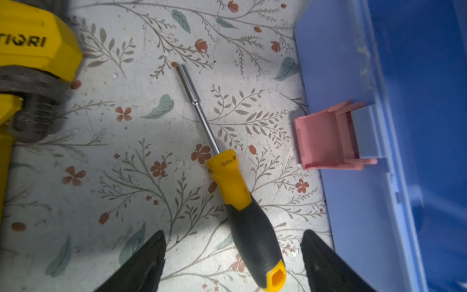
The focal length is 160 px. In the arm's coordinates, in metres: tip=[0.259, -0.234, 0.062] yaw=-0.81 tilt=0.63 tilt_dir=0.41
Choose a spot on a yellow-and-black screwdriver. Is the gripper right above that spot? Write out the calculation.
Yellow-and-black screwdriver: at (242, 202)
Going straight down, the gripper lands at: (217, 215)
Offset right in the image ≈ 0.015 m
Offset up in the image ≈ 0.015 m
Image right, in the arm's axes = (cos(yaw), sin(yaw)) = (cos(-0.81), sin(-0.81)) = (0.689, -0.724)
Image up, in the arm's axes = (-sin(yaw), cos(yaw)) = (0.724, 0.689)
Move = offset right × image right + offset up × image up = 0.015 × (0.689, -0.724) + 0.015 × (0.724, 0.689) = (0.021, -0.001) m
Target = tip + move = (0.259, -0.234) + (0.021, -0.001) = (0.280, -0.235) m
Length of the move = √(0.021² + (-0.001)²) = 0.021 m
Lined up (within 0.02 m)? 0.021 ≥ 0.02, so no
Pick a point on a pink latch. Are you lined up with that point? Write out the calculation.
Pink latch: at (326, 136)
Going straight down, the gripper lands at: (217, 215)
Offset right in the image ≈ 0.089 m
Offset up in the image ≈ 0.063 m
Image right, in the arm's axes = (cos(yaw), sin(yaw)) = (cos(-0.81), sin(-0.81)) = (0.689, -0.724)
Image up, in the arm's axes = (-sin(yaw), cos(yaw)) = (0.724, 0.689)
Move = offset right × image right + offset up × image up = 0.089 × (0.689, -0.724) + 0.063 × (0.724, 0.689) = (0.107, -0.021) m
Target = tip + move = (0.259, -0.234) + (0.107, -0.021) = (0.366, -0.255) m
Length of the move = √(0.107² + (-0.021)²) = 0.109 m
Lined up (within 0.02 m)? 0.109 ≥ 0.02, so no
